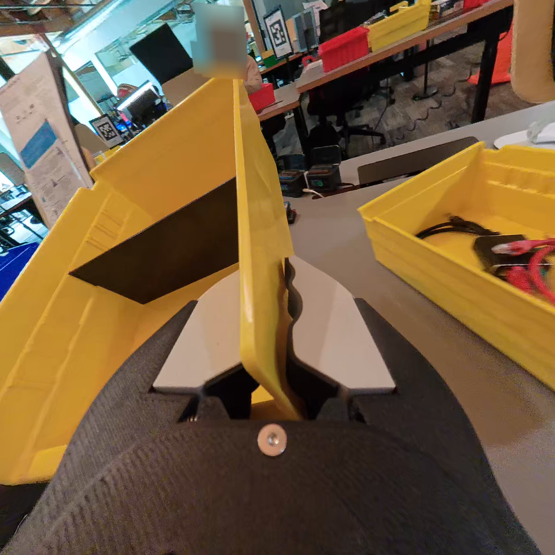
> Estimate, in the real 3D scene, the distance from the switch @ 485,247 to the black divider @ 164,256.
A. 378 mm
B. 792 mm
A. 378 mm
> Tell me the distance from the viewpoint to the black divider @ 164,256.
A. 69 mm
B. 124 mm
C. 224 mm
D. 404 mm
C. 224 mm
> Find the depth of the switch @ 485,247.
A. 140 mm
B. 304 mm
B. 304 mm
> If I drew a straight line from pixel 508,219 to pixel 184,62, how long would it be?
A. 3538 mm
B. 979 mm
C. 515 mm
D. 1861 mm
D. 1861 mm
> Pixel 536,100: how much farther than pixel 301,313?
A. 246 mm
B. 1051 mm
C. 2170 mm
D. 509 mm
A. 246 mm
